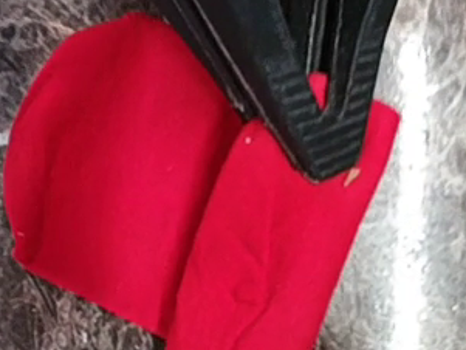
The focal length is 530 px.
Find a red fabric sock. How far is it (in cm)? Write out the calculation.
Pixel: (276, 236)
Edge pixels: (205, 213), (342, 268)
Apparent span = √((342 - 205)² + (268 - 213)²) = 148 px
Real span ≈ 3.4 cm
Distance from the camera = focal length × real span / apparent span = 530 × 3.4 / 148 = 12.2 cm
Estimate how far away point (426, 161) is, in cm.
15.4
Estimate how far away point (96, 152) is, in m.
0.137
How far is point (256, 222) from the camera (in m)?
0.119
